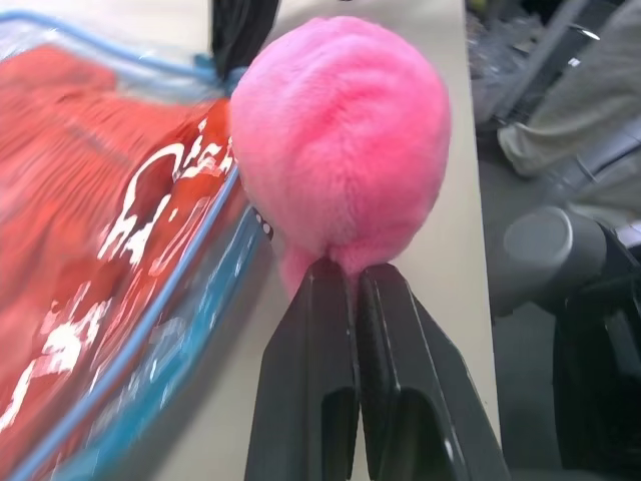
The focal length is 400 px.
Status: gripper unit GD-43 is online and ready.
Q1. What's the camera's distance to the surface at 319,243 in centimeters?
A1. 8.2 centimetres

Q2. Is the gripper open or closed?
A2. The gripper is nearly closed, with its jaws pinching part of a plush item.

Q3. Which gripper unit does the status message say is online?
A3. Unit GD-43

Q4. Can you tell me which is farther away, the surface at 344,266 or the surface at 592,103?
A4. the surface at 592,103

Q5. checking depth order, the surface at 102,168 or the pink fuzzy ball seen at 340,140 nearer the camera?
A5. the pink fuzzy ball seen at 340,140

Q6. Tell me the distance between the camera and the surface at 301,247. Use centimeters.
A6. 8.6 centimetres

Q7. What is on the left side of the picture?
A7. It is a clear plastic bag with red fabric-like material inside.

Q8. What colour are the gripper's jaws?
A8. The gripper's jaws are black.

